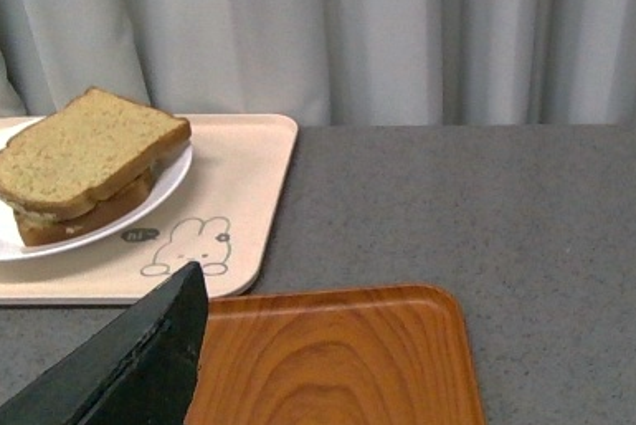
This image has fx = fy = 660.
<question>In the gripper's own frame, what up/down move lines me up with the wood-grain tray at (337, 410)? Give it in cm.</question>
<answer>28.3 centimetres down</answer>
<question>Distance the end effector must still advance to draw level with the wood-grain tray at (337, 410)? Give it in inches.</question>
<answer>~7.4 inches</answer>
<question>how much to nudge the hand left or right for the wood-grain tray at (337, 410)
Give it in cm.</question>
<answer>5.4 centimetres left</answer>
